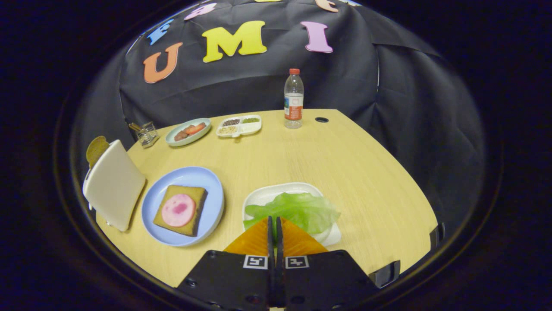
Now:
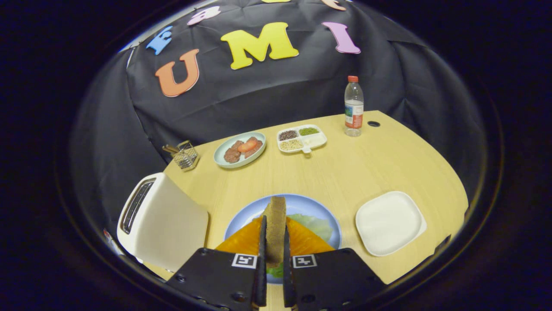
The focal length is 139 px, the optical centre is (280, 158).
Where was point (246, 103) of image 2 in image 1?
[209, 92]
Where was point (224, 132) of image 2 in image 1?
[187, 118]
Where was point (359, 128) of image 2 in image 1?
[298, 121]
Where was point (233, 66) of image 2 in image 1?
[204, 60]
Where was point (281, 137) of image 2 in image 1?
[224, 124]
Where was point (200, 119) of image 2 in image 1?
[169, 105]
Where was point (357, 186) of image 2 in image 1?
[265, 171]
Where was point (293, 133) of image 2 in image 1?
[236, 121]
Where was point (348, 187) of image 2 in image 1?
[256, 170]
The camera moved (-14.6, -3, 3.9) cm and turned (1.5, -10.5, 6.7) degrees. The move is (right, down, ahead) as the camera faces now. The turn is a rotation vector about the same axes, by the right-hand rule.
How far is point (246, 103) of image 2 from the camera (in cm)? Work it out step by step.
Match in image 1: (209, 92)
Lens distortion: too large to triangulate
Estimated depth ~ 65.4 cm
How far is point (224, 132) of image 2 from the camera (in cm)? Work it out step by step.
Match in image 1: (187, 118)
Lens distortion: too large to triangulate
Estimated depth ~ 73.7 cm
